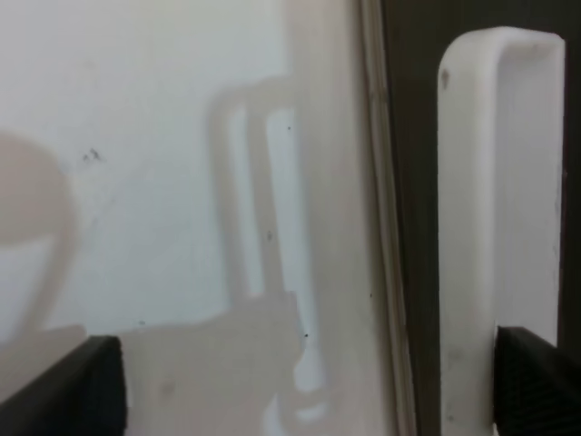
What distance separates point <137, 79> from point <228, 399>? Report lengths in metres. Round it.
0.09 meters
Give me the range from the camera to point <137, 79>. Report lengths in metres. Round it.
0.14 meters
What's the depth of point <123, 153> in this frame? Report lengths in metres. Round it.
0.14 meters
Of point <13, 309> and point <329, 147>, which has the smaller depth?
Point <13, 309>
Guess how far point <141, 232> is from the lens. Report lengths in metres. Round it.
0.14 meters
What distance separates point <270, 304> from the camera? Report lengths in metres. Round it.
0.17 meters
